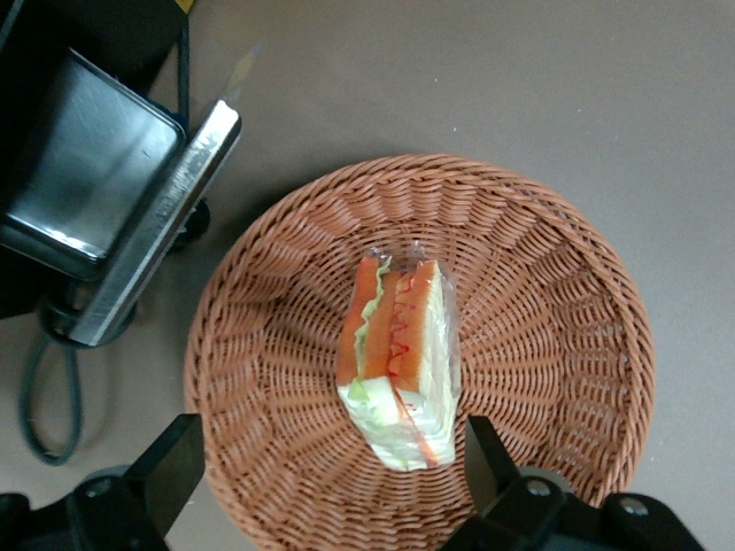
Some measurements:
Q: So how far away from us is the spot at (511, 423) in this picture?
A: ~31.9 centimeters
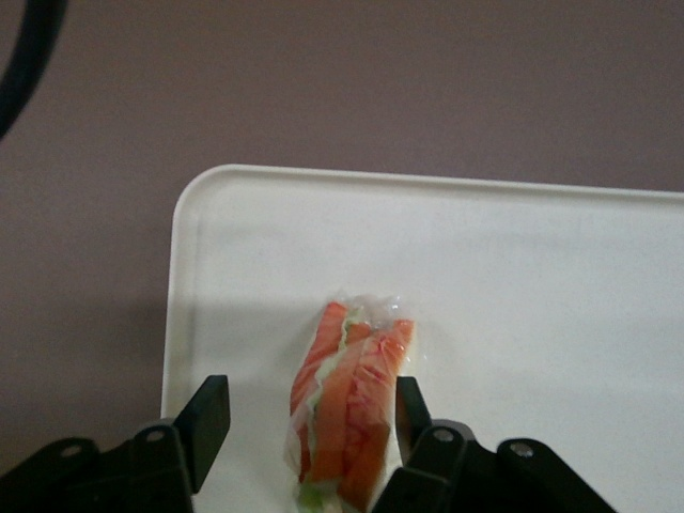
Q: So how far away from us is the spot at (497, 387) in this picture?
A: ~23.9 centimeters
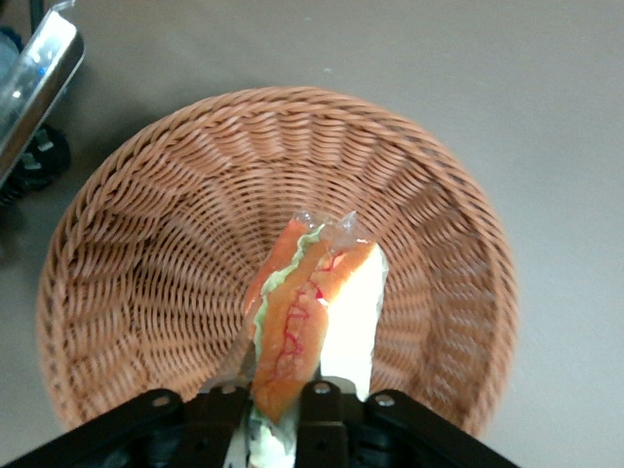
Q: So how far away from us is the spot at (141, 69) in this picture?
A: ~25.3 centimeters
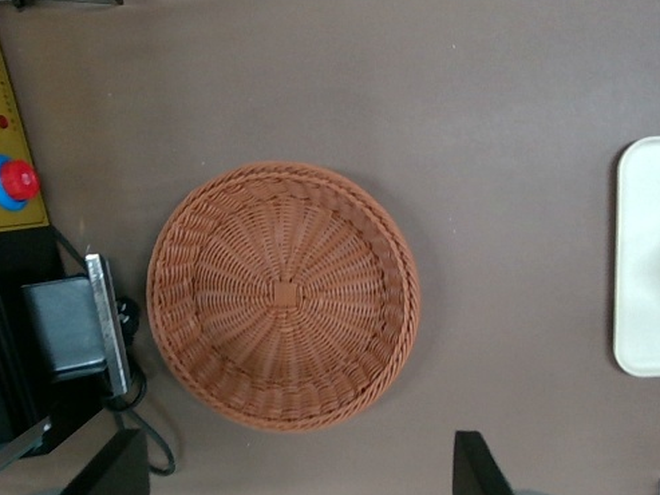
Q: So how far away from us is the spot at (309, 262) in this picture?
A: ~57.9 centimeters
